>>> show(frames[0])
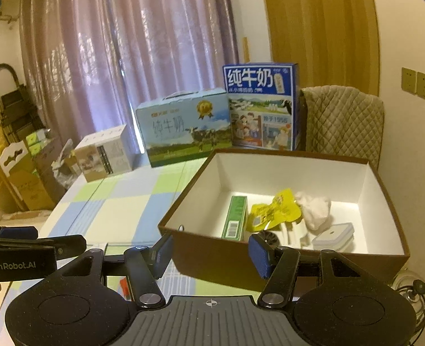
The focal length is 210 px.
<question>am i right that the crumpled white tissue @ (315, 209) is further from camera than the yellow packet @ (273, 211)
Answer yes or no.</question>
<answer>No.</answer>
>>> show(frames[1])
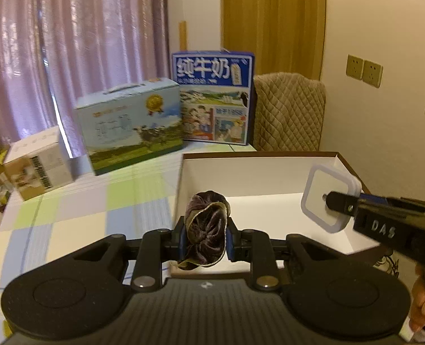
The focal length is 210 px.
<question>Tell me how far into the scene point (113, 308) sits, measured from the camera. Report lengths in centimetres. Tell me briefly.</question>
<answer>About 4.4 cm.</answer>
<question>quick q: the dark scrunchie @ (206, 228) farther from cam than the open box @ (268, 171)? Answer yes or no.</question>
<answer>No.</answer>
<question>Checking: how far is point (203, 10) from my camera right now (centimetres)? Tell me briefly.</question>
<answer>About 61.5 cm from the camera.</answer>
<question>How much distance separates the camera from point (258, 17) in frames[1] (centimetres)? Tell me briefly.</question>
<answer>The depth is 56.2 cm.</answer>
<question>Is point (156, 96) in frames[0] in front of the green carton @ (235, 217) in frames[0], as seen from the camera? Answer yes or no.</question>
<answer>No.</answer>
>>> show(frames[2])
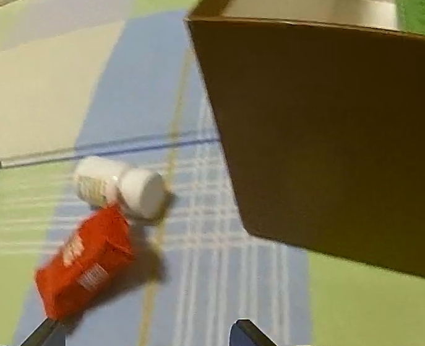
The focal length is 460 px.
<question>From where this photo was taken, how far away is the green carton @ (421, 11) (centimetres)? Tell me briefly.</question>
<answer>About 23.6 cm.</answer>
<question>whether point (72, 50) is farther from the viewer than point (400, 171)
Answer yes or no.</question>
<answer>Yes.</answer>
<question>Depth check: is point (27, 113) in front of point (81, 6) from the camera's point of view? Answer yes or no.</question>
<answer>Yes.</answer>
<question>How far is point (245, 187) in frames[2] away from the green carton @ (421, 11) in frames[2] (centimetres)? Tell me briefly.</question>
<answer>It comes to 15.0 cm.</answer>
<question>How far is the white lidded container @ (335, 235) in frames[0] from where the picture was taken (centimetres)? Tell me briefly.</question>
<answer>Its depth is about 29.2 cm.</answer>
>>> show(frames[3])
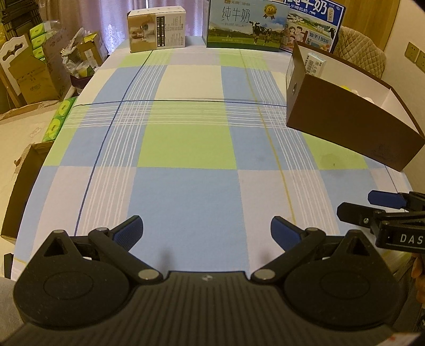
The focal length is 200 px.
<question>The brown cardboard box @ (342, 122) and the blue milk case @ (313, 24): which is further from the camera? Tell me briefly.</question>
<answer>The blue milk case is further.</answer>
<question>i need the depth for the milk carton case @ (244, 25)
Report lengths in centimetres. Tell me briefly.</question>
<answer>That's 52.1 cm.</answer>
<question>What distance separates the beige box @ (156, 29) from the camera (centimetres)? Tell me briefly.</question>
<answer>The camera is 49.0 cm from the beige box @ (156, 29).</answer>
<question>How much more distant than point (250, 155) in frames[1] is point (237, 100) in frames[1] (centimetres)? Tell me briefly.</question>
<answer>Roughly 15.6 cm farther from the camera.</answer>
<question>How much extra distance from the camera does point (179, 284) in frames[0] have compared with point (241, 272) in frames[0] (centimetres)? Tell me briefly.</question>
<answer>Roughly 5.3 cm.</answer>
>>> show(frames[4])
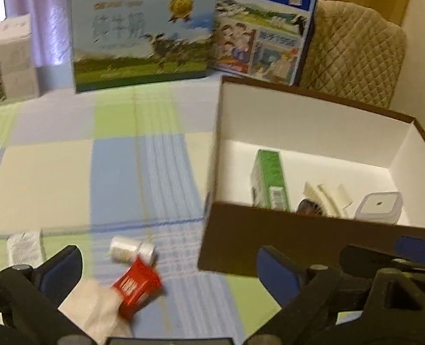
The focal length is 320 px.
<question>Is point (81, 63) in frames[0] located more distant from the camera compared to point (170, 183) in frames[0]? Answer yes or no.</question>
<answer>Yes.</answer>
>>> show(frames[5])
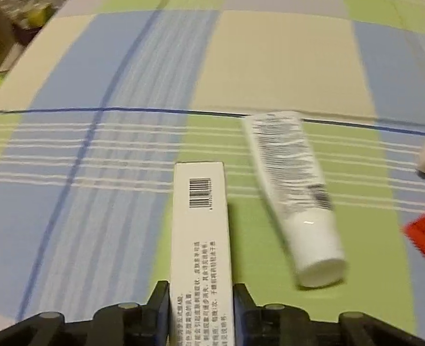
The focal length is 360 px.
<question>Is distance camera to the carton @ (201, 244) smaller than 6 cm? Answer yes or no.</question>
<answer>No.</answer>
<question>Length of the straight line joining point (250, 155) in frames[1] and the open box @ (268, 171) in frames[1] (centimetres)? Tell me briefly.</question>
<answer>It's about 6.0 cm.</answer>
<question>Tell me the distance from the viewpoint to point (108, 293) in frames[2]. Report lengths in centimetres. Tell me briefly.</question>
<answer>Looks like 22.3 cm.</answer>
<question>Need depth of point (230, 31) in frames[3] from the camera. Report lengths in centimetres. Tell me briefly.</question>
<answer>53.4 cm from the camera.</answer>
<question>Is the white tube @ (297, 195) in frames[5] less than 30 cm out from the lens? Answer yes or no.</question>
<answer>Yes.</answer>
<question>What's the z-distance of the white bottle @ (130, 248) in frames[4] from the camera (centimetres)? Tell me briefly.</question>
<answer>The camera is 33.6 cm from the white bottle @ (130, 248) in frames[4].</answer>
